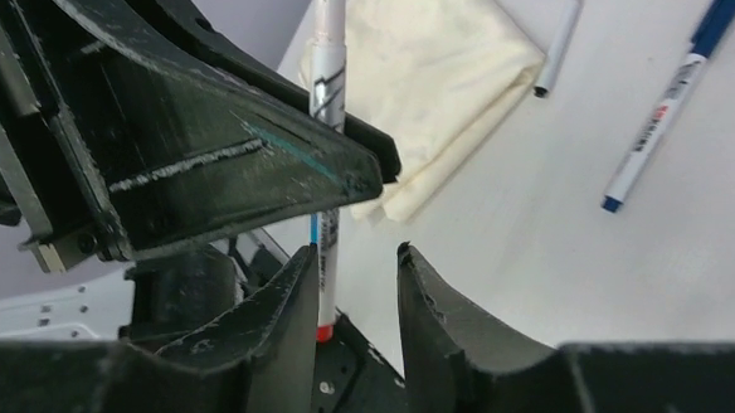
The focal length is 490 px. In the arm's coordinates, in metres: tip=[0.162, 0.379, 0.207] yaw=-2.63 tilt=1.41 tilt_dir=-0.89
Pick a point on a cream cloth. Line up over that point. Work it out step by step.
Cream cloth: pixel (441, 64)
Going straight down, the gripper lands at: (604, 331)
Offset right in the picture ≈ -0.077 m
Offset up in the picture ≈ 0.224 m
Picture right, in the arm's axes = (cos(yaw), sin(yaw)) = (cos(-2.63), sin(-2.63)) = (-0.872, -0.490)
Picture up, in the arm's axes = (-sin(yaw), cos(yaw)) = (0.490, -0.872)
Move = offset right × picture right + offset up × picture up = -0.077 × (-0.872, -0.490) + 0.224 × (0.490, -0.872) = (0.177, -0.158) m
Target = tip + move = (0.162, 0.379) + (0.177, -0.158) = (0.339, 0.221) m
Distance to move = √(0.177² + (-0.158)²) = 0.237 m
Lined up already (within 0.02 m)? 0.237 ≥ 0.02, so no
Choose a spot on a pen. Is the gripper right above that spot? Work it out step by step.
Pen: pixel (729, 1)
Going straight down, the gripper lands at: (604, 331)
Offset right in the picture ≈ 0.107 m
Offset up in the picture ≈ 0.162 m
Picture right, in the arm's axes = (cos(yaw), sin(yaw)) = (cos(-2.63), sin(-2.63)) = (-0.872, -0.490)
Picture up, in the arm's axes = (-sin(yaw), cos(yaw)) = (0.490, -0.872)
Move = offset right × picture right + offset up × picture up = 0.107 × (-0.872, -0.490) + 0.162 × (0.490, -0.872) = (-0.014, -0.194) m
Target = tip + move = (0.162, 0.379) + (-0.014, -0.194) = (0.148, 0.185) m
Distance to move = √((-0.014)² + (-0.194)²) = 0.195 m
Lined up (within 0.02 m)? 0.195 ≥ 0.02, so no
